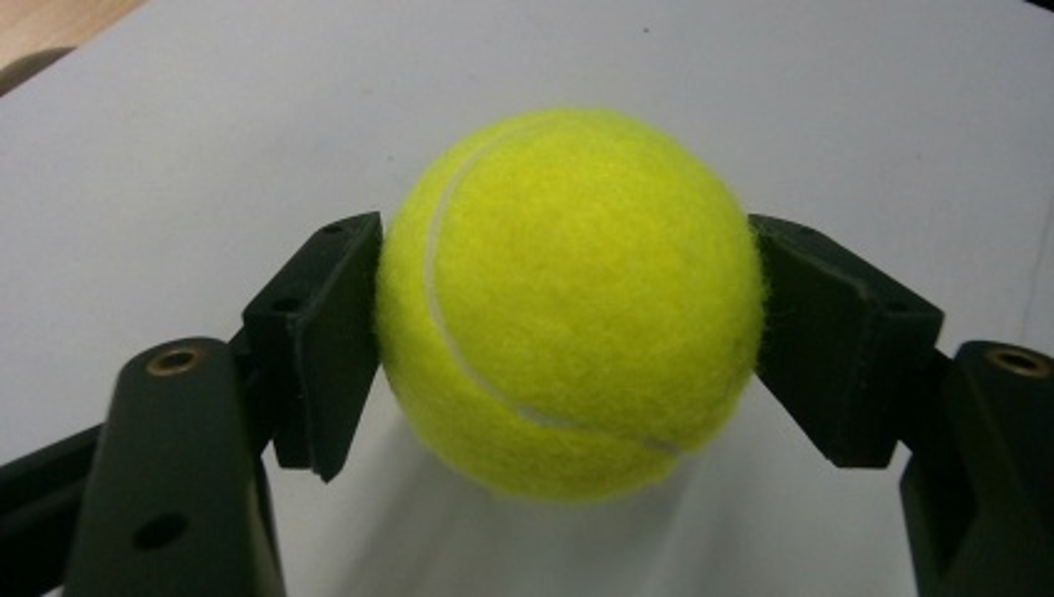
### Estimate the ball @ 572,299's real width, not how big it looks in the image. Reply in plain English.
Probably around 7 centimeters.

